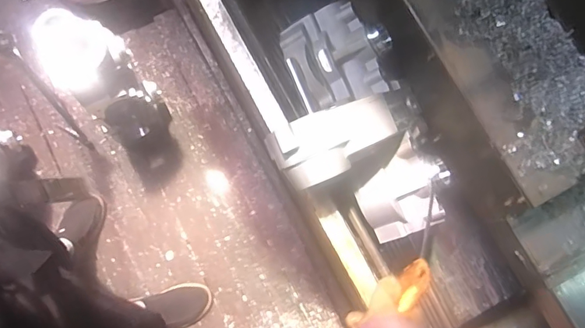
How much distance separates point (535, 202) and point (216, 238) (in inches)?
34.26

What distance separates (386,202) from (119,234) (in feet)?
2.79

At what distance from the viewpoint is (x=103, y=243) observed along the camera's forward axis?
1333mm

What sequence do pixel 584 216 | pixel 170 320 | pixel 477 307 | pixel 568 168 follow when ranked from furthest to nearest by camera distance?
1. pixel 170 320
2. pixel 477 307
3. pixel 584 216
4. pixel 568 168

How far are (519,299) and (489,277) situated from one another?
231 millimetres

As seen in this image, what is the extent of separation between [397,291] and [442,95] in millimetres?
524

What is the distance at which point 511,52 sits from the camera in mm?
794

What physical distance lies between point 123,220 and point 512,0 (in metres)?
1.13

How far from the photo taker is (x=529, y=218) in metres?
0.86

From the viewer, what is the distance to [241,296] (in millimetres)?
1333

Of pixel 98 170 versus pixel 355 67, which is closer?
pixel 355 67

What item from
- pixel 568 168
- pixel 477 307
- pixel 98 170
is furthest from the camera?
pixel 98 170

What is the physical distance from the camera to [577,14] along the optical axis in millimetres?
762

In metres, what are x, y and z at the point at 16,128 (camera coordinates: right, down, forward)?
(-0.836, -0.105, 1.394)

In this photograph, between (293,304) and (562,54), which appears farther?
(293,304)

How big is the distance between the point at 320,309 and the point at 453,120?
2.256 feet

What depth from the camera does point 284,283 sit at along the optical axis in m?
1.34

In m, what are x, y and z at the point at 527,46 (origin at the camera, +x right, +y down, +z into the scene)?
(0.397, -0.198, 0.788)

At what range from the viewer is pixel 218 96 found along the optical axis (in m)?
1.43

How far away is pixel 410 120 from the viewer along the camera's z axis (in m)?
0.89

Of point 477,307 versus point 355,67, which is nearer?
point 355,67

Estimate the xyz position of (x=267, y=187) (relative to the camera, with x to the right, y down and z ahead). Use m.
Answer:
(-0.074, 0.072, 1.378)

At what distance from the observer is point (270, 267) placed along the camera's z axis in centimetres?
135.1
